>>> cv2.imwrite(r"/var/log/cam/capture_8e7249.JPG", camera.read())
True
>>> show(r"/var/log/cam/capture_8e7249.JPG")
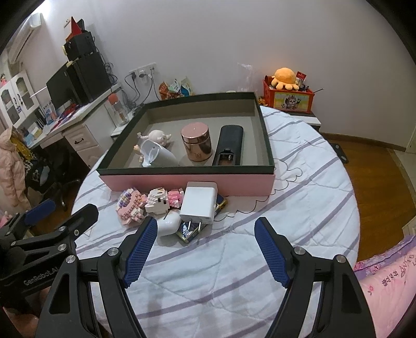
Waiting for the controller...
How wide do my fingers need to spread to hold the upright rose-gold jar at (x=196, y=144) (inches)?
1.6
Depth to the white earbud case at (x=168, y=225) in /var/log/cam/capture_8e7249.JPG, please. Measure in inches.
6.9
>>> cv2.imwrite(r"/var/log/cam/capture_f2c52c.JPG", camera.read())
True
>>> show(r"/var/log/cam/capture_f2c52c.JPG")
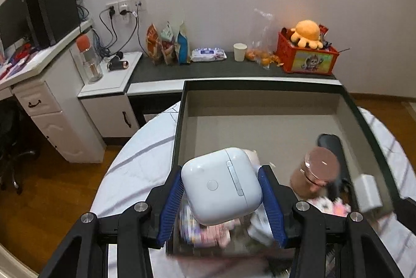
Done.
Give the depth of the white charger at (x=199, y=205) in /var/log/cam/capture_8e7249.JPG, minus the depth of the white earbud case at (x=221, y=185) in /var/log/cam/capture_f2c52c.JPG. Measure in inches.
3.2
